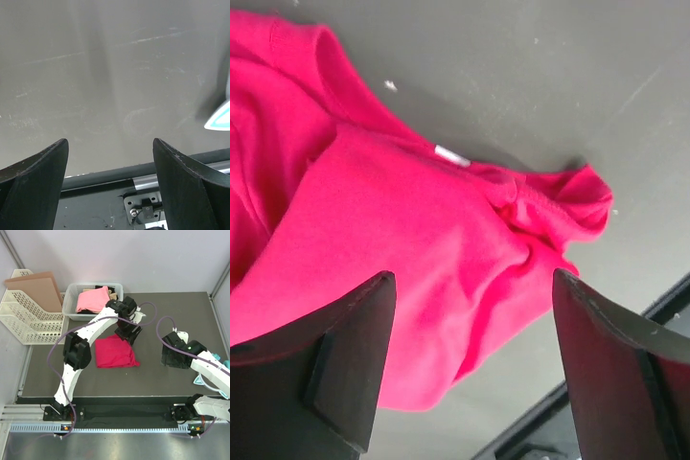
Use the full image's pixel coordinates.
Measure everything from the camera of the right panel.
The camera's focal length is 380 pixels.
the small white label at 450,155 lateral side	left
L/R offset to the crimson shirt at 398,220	3.7 centimetres left
